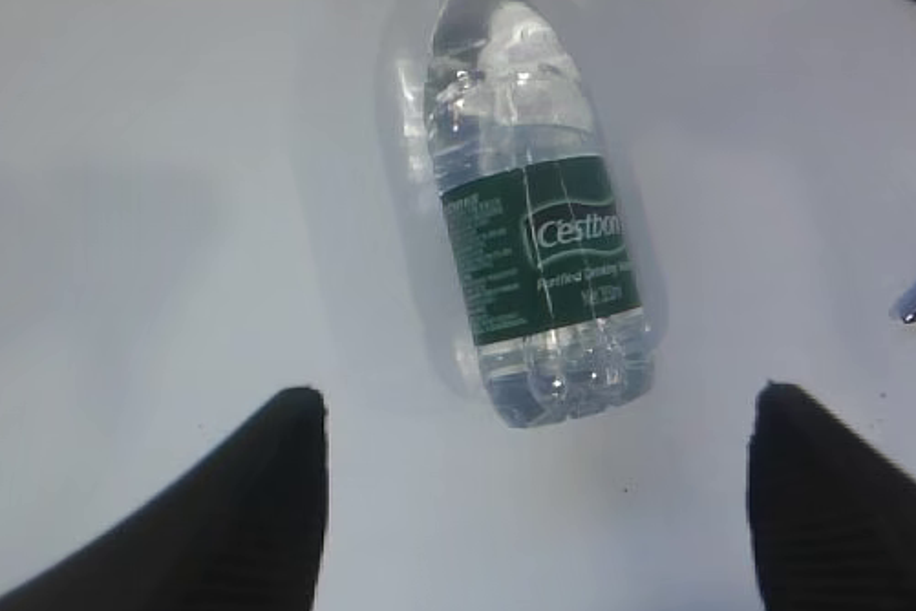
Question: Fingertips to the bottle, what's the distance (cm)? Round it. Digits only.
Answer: 17

